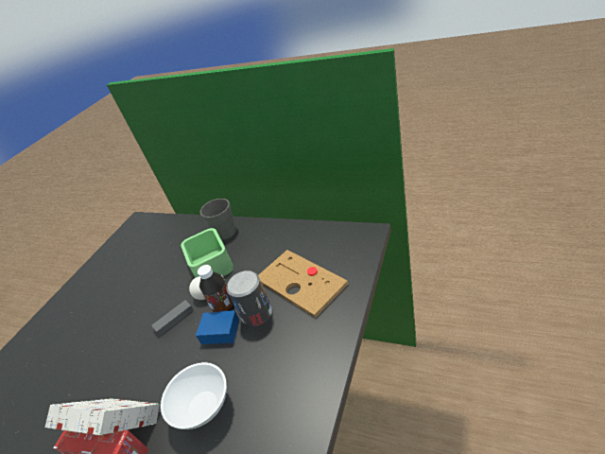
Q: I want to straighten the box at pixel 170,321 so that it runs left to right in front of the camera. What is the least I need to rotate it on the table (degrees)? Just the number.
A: 43
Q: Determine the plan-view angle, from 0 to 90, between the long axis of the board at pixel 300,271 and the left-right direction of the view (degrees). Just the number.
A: 44
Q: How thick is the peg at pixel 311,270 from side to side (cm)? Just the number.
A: 2.5
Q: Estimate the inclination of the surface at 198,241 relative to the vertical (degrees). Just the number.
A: 1
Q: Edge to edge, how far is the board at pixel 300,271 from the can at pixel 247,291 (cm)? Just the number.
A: 3.2
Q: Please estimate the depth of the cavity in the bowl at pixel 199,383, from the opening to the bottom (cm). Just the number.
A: 4.6
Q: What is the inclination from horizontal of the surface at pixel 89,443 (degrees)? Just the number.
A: 0
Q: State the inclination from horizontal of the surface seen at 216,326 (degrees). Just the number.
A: 0
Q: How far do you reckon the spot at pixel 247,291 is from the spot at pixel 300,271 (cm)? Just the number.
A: 18.6
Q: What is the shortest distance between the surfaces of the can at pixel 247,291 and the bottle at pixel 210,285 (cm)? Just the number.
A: 2.7
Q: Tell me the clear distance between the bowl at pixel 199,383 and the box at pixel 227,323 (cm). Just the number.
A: 8.2
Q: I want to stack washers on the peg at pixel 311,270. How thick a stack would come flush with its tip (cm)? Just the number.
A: 0.6
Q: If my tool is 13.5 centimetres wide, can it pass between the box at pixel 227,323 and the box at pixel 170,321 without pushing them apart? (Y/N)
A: N.
